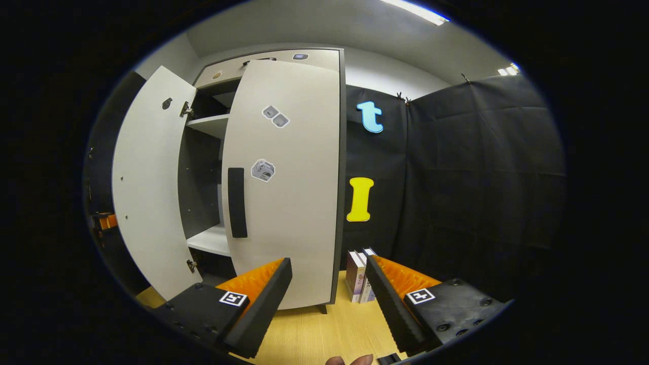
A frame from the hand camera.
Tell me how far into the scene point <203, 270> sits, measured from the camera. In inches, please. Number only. 15.9
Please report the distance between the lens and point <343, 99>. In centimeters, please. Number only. 36.2
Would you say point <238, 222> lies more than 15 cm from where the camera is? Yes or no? Yes
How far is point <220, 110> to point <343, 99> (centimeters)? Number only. 56.7
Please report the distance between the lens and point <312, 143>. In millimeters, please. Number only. 356
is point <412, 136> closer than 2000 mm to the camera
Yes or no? Yes
